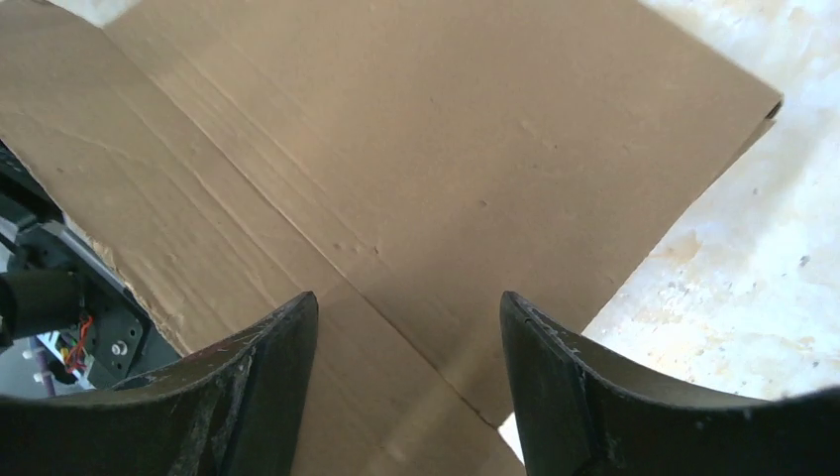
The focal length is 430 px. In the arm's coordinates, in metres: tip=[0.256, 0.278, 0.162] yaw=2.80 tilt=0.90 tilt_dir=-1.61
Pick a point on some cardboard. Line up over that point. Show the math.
Cardboard: pixel (403, 156)
Where the gripper would land: (426, 293)
Gap right in the picture: about -0.016 m
Gap up in the picture: about 0.056 m
Picture right, in the arm's axes = (cos(yaw), sin(yaw)) = (cos(2.80), sin(2.80)) = (-0.942, 0.335)
Picture up, in the arm's axes = (-sin(yaw), cos(yaw)) = (-0.335, -0.942)
Move = gap right * picture right + gap up * picture up = -0.016 * (-0.942, 0.335) + 0.056 * (-0.335, -0.942) = (-0.004, -0.058) m
Goal = tip + move = (0.256, 0.278) + (-0.004, -0.058) = (0.252, 0.220) m
Length of the move = sqrt((-0.004)^2 + (-0.058)^2) = 0.058 m
Lined up to begin with (within 0.02 m)? 0.058 >= 0.02, so no
